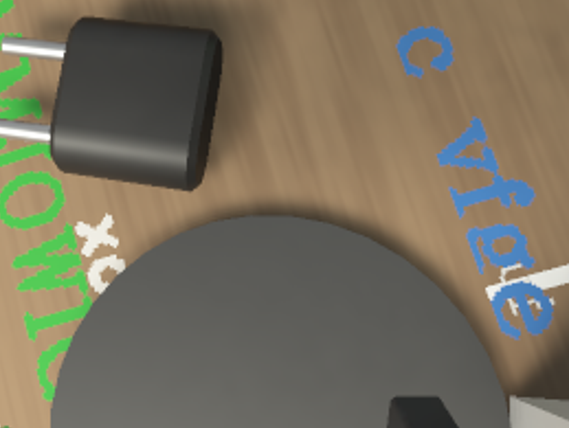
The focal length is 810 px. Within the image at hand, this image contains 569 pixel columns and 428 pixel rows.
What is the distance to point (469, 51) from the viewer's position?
18.2cm

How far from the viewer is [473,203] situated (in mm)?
178

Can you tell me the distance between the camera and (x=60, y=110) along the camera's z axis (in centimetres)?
16.0

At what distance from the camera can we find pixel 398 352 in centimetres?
17.1

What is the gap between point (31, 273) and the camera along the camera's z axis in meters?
0.177

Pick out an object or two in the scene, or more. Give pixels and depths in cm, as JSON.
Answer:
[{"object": "charger", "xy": [126, 102], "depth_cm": 16.0}]

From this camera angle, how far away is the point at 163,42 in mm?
162

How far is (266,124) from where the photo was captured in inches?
7.11
